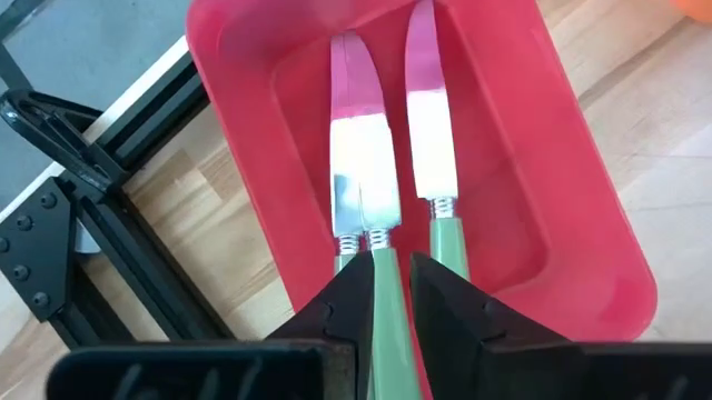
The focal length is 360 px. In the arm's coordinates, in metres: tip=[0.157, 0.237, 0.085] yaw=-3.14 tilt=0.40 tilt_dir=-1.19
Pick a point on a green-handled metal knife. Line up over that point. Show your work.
Green-handled metal knife: pixel (376, 211)
Going straight down, the gripper lands at: (398, 252)
Gap right in the image ≈ -0.009 m
Gap up in the image ≈ 0.017 m
Image right, in the arm's axes = (cos(yaw), sin(yaw)) = (cos(-3.14), sin(-3.14)) = (-1.000, -0.002)
Image up, in the arm's axes = (-sin(yaw), cos(yaw)) = (0.002, -1.000)
Move = gap right × image right + gap up × image up = -0.009 × (-1.000, -0.002) + 0.017 × (0.002, -1.000) = (0.009, -0.017) m
Goal = tip + move = (0.157, 0.237) + (0.009, -0.017) = (0.166, 0.220) m
Length of the move = √(0.009² + (-0.017)²) = 0.019 m
Lined up already (within 0.02 m)? 0.019 < 0.02, so yes
